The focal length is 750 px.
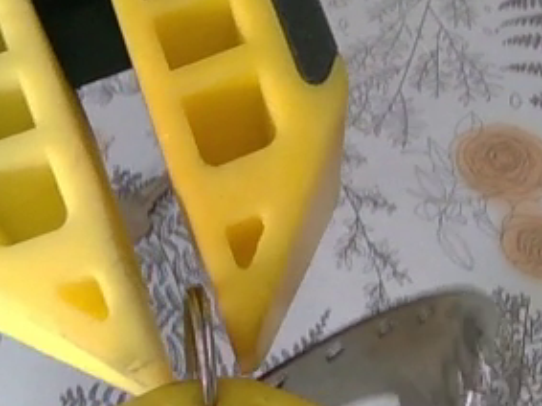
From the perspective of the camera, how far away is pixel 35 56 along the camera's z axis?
9.4 cm

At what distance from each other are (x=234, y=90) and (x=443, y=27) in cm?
29.5

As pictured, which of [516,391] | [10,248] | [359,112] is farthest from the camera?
[359,112]

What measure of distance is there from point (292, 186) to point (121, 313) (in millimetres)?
26

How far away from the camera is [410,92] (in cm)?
34.3

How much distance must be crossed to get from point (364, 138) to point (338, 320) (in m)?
0.09

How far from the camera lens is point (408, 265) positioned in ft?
0.95

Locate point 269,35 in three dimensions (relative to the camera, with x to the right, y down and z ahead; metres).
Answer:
(0.000, -0.022, 0.097)

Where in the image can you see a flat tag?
(397, 355)

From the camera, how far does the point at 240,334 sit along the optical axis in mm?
92

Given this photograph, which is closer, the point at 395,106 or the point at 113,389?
the point at 113,389

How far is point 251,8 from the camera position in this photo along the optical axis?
97 mm

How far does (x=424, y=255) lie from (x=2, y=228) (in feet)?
0.71

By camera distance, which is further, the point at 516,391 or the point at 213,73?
the point at 516,391

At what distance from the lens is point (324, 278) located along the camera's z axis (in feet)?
0.94

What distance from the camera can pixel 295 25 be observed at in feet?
0.32

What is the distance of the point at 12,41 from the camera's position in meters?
0.09

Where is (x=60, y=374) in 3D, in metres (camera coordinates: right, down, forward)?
(-0.075, 0.061, 0.266)
